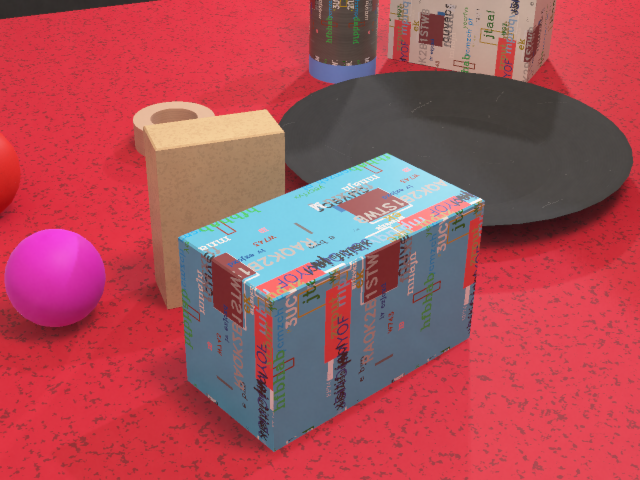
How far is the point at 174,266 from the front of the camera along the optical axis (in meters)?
0.520

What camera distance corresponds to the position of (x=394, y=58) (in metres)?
0.840

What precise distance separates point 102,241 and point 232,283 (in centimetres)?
19.3

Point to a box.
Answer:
(328,294)

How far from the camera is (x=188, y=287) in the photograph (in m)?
0.450

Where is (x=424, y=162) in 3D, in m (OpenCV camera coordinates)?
(0.069, -0.051, 0.673)

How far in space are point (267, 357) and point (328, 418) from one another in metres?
0.058

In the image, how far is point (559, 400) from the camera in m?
0.475

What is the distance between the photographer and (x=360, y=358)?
0.457m

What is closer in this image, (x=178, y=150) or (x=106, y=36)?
(x=178, y=150)

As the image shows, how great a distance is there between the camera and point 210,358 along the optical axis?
0.457 m

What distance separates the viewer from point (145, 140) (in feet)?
1.663

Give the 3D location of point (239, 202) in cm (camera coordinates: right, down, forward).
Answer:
(-4.0, -1.9, 51.5)

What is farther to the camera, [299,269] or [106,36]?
[106,36]

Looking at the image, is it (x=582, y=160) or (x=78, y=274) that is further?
(x=582, y=160)

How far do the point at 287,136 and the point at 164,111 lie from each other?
9.4cm

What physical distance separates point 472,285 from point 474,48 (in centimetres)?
35.6

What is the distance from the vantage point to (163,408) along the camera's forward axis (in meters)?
0.466
